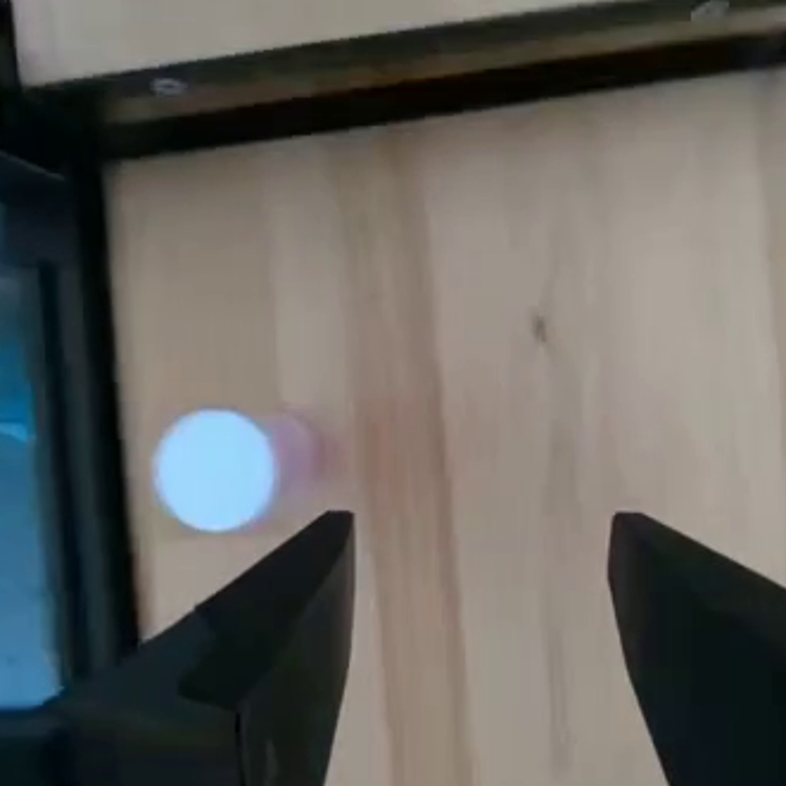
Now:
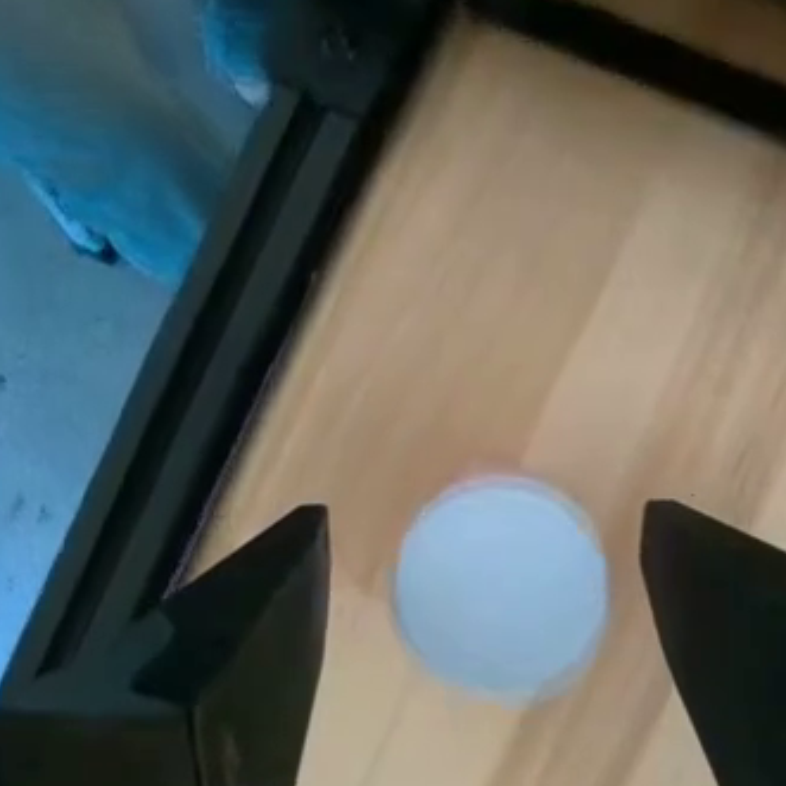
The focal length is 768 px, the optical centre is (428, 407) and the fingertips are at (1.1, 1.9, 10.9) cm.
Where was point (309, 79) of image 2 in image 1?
[38, 253]
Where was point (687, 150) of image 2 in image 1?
[274, 170]
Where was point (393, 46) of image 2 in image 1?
[72, 206]
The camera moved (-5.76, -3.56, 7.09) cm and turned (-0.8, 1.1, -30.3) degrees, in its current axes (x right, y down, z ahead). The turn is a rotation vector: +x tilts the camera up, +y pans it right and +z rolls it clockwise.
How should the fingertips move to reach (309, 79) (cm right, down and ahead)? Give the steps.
Match in image 1: (38, 253)
Lens distortion: small
Without the rotation = (38, 253) rotated by (0.8, -1.1, 30.3) degrees = (154, 59)
Shift in x = 154 - 309 = -155 px
Pixels from centre = 154 - 428 = -274 px
Depth = (focal length * move right - pixels from centre * move ahead) / shift = (768 * (-5.76) - (-274) * 7.09) / (-155) = (-4423.68 - (-1942.66)) / (-155) = -2481.02 / (-155) = 16.0 cm
Right of the camera = (x - centre x) * depth / focal length = (309 - 428) * 16.0 / 768 = -2.5 cm
Down from the camera = (y - centre y) * depth / focal length = (79 - 407) * 16.0 / 768 = -6.8 cm
Offset = (right, down, depth) - fingertips = (-2.5, -6.8, 16.0) - (1.1, 1.9, 10.9) = (-3.6, -8.7, 5.1) cm
Between the fingers? no
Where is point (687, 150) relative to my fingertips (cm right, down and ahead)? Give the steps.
Match in image 1: (274, 170)
Lens distortion: small
Without the rotation = (274, 170) rotated by (0.8, -1.1, 30.3) degrees = (403, 109)
Shift in x = 403 - 687 = -284 px
Pixels from centre = 403 - 428 = -25 px
Depth = (focal length * move right - pixels from centre * move ahead) / shift = (768 * (-5.76) - (-25) * 7.09) / (-284) = (-4423.68 - (-177.25)) / (-284) = -4246.43 / (-284) = 15.0 cm
Right of the camera = (x - centre x) * depth / focal length = (687 - 428) * 15.0 / 768 = 5.1 cm
Down from the camera = (y - centre y) * depth / focal length = (150 - 407) * 15.0 / 768 = -5.0 cm
Offset = (right, down, depth) - fingertips = (5.1, -5.0, 15.0) - (1.1, 1.9, 10.9) = (4.0, -6.9, 4.1) cm
Between the fingers? no
